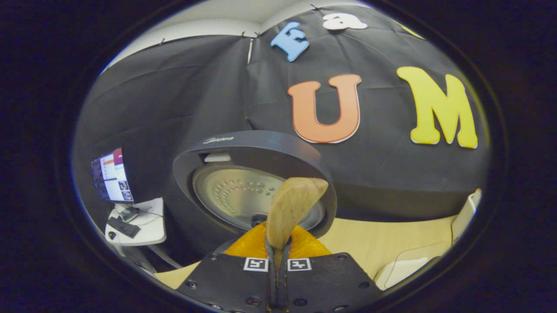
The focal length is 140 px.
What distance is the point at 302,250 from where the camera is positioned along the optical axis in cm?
8.6

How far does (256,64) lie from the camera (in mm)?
671

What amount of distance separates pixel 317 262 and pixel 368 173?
1.612ft

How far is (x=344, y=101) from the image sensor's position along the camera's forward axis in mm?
437

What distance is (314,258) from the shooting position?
0.225ft

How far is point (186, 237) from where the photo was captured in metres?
0.804

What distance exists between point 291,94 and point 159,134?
2.844ft

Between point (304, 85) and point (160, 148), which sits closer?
point (304, 85)

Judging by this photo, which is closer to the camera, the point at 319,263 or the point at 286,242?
the point at 319,263

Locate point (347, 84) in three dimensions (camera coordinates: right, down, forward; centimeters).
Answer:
(27.3, -36.7, 40.4)

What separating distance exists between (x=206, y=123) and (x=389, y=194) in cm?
93.2

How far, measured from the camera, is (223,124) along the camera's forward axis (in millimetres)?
754

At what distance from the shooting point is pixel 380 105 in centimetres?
34.6

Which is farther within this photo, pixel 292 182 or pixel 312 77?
pixel 312 77

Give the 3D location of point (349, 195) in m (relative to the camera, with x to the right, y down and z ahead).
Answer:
(0.300, 0.119, 0.522)

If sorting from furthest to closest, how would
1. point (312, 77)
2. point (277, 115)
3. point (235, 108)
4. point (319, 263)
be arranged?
point (235, 108)
point (277, 115)
point (312, 77)
point (319, 263)

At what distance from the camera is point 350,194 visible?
51.5 cm

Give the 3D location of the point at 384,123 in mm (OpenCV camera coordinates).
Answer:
(368, -177, 355)

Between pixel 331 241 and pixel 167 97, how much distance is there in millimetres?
1285

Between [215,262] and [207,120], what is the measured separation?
80.3 centimetres

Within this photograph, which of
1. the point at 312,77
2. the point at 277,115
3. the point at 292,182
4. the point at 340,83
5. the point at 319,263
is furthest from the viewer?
the point at 277,115

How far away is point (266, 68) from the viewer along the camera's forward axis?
0.640m
